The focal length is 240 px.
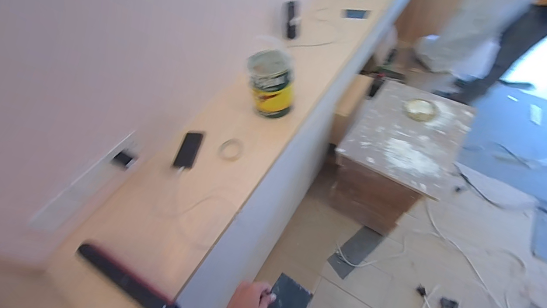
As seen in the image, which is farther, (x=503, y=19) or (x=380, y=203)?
(x=503, y=19)

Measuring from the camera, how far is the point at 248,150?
34.90 inches

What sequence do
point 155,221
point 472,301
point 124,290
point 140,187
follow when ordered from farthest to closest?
point 472,301, point 140,187, point 155,221, point 124,290

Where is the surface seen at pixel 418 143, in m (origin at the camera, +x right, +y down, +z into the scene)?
(0.696, -0.051, 1.159)

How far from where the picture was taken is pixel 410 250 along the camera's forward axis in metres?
1.380

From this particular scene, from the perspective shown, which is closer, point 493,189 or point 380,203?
point 380,203

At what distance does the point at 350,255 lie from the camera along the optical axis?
144.2 cm

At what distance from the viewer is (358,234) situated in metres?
1.478

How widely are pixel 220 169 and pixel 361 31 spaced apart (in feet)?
3.501

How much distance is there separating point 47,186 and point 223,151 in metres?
0.494

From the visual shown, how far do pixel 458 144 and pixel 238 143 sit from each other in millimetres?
1026

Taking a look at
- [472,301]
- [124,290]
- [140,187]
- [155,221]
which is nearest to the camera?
[124,290]

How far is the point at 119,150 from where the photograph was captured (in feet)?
2.589

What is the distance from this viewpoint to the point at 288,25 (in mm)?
1233

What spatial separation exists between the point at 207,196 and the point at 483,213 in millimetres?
1777

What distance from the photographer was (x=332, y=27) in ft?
4.412

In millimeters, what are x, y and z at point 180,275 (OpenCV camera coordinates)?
(-257, 334, 663)

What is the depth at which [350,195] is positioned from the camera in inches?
56.59

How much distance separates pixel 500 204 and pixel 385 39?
4.536 ft

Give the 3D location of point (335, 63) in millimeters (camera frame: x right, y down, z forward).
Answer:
(295, -430, 1141)

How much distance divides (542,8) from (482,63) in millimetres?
471

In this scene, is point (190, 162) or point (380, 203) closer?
point (190, 162)

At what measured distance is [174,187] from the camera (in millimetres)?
833
